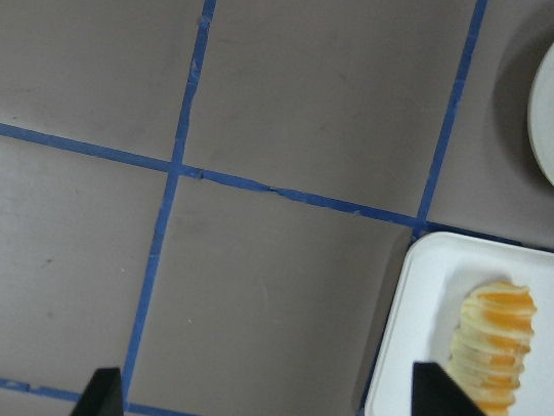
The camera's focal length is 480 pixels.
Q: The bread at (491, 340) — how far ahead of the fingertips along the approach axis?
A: 26.4cm
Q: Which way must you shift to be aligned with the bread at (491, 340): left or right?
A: right
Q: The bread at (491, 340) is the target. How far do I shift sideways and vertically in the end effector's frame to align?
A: 22.6cm right, 9.7cm down
